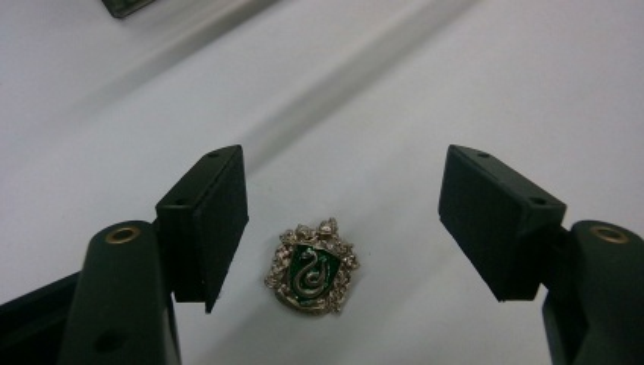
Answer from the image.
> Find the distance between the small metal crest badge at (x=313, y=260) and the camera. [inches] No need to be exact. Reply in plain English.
The small metal crest badge at (x=313, y=260) appears at a camera distance of 5 inches.
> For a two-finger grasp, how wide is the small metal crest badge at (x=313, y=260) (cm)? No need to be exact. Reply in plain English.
Side to side, the width of the small metal crest badge at (x=313, y=260) is about 3 centimetres.
